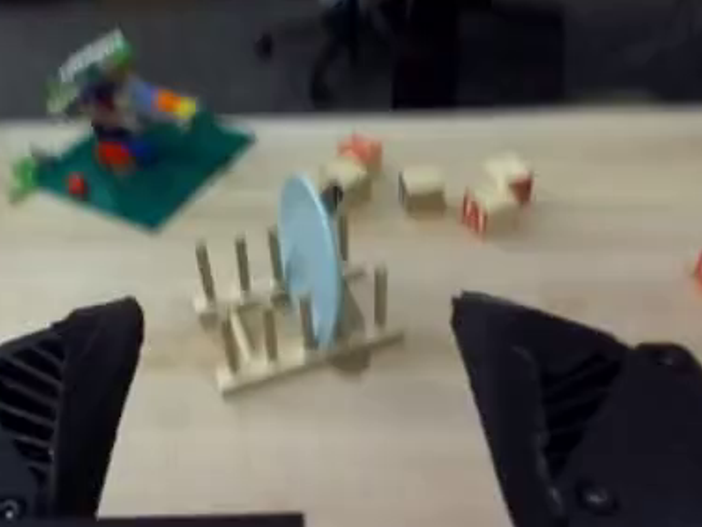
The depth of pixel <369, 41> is 105.5 inches.
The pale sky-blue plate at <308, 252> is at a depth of 16.9 inches.
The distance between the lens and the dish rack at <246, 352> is 17.9 inches.
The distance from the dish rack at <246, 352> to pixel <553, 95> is 83.4 inches.
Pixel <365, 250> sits 21.2 inches from the camera.
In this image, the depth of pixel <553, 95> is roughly 92.1 inches.
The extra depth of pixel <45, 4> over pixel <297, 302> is 105.3 inches.
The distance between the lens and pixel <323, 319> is 16.5 inches.
